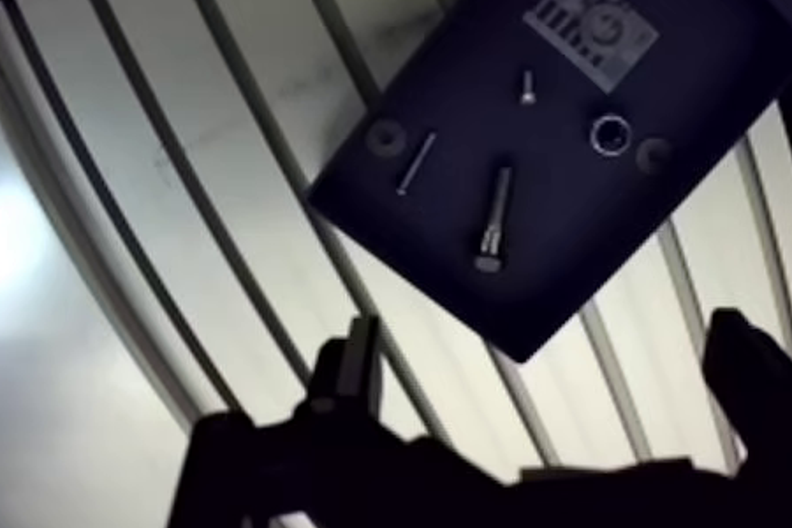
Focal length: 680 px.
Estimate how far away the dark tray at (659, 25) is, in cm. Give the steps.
Real size ≈ 12.6 cm
Opposite edges: (458, 7), (684, 198)
Size in the image = √((684 - 458)² + (198 - 7)²) = 296 px
Distance = focal length × real size / size in the image = 680 × 12.6 / 296 = 28.9 cm
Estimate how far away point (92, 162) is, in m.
0.32
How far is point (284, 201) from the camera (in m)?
0.32
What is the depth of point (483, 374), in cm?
34.5
